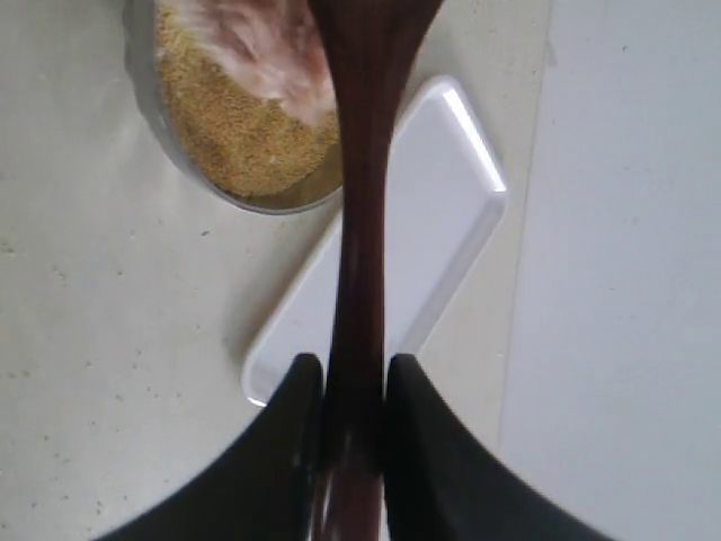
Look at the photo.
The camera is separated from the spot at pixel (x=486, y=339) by 24.4in.
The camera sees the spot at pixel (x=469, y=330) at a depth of 22.9in.
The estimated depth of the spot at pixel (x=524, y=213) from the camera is 22.5in.
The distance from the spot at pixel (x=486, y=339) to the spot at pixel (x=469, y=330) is 1.9in.
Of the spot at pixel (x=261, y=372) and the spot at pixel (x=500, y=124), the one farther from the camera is the spot at pixel (x=500, y=124).
